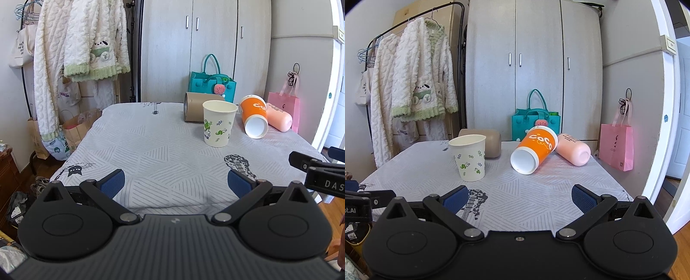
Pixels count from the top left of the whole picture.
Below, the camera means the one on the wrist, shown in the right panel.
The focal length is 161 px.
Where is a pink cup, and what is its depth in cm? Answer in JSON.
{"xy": [574, 149], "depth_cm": 35.6}
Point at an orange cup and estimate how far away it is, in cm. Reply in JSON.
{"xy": [534, 150], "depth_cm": 32.3}
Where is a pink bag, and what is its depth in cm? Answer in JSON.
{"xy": [617, 146], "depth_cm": 84.2}
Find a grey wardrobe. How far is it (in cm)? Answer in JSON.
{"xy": [534, 64], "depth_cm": 98.4}
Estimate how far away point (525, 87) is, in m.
1.03
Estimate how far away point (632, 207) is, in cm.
6.6
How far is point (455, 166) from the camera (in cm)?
35.4
